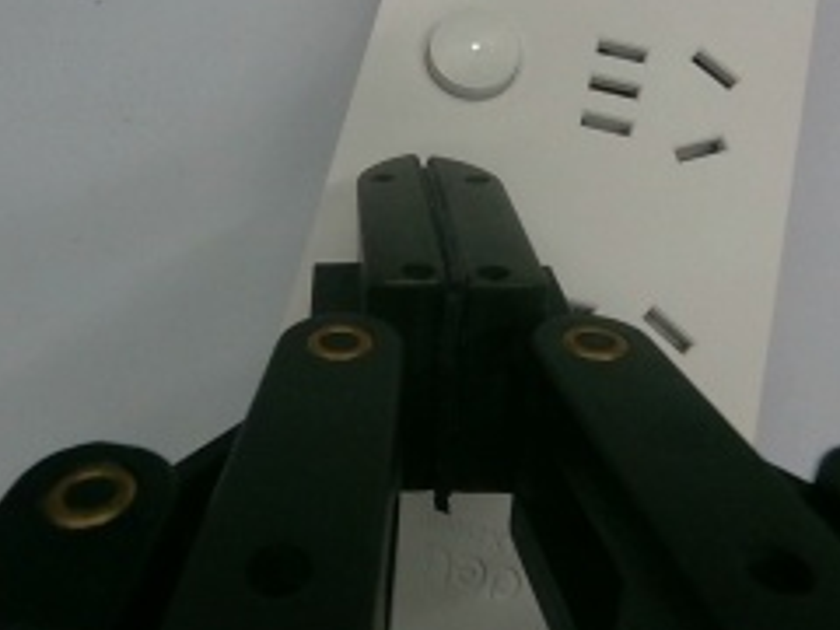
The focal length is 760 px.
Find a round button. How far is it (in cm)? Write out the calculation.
Pixel: (477, 43)
Opposite edges: (442, 22), (507, 87)
Size in the image = √((507 - 442)² + (87 - 22)²) = 92 px
Physical size ≈ 1.3 cm
Distance from the camera = focal length × physical size / size in the image = 760 × 1.3 / 92 = 10.7 cm
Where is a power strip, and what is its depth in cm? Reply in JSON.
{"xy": [586, 61], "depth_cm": 10.8}
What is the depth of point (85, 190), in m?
0.15
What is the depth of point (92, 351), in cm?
14.0
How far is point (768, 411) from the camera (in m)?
0.13
